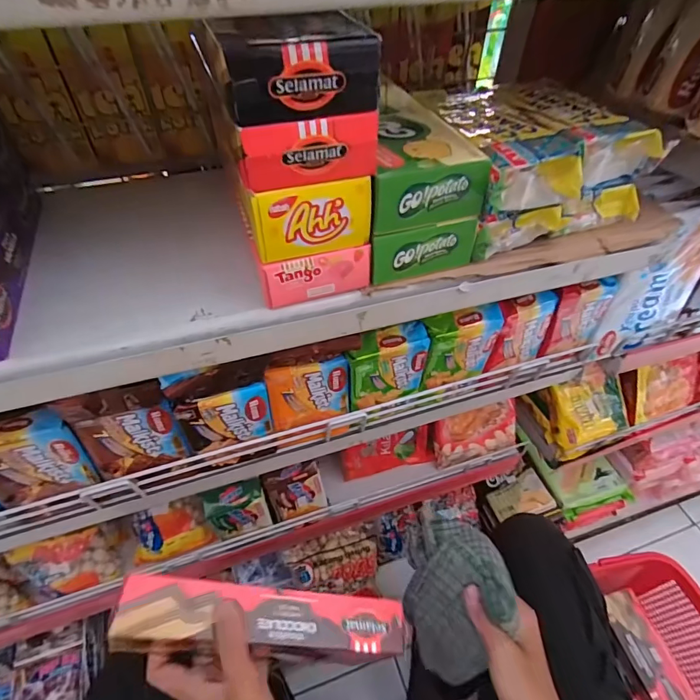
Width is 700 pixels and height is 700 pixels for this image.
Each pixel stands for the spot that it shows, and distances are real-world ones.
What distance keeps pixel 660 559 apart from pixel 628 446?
0.205 m

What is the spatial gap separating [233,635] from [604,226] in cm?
42.6

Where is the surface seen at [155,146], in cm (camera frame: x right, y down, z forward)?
(-20.7, -21.6, 46.2)

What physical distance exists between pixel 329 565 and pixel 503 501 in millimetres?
361

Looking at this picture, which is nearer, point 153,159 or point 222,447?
point 222,447

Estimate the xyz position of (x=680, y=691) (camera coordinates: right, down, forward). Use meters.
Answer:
(0.567, 0.587, 0.747)

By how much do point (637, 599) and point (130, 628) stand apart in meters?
0.933

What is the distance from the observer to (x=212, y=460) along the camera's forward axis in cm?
43.1

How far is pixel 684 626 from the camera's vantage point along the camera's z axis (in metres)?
0.765

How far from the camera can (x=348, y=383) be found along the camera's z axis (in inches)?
16.65

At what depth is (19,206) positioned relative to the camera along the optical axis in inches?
13.84

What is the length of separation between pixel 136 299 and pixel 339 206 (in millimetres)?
328

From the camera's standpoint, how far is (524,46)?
19.42 inches

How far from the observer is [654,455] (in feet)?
2.740

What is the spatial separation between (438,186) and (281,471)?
0.427 meters

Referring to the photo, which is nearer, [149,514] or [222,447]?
[222,447]

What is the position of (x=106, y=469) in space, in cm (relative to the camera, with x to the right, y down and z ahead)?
(-22.1, 10.9, 39.5)

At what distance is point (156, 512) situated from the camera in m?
0.573

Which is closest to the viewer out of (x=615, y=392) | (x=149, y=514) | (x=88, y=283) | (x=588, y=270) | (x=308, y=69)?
(x=308, y=69)

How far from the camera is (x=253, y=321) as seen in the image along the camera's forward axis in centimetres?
31.3

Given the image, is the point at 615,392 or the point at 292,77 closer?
the point at 292,77

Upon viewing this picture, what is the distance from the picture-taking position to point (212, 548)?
594 mm

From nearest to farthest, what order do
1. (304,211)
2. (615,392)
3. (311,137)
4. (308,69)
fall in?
(308,69), (311,137), (304,211), (615,392)
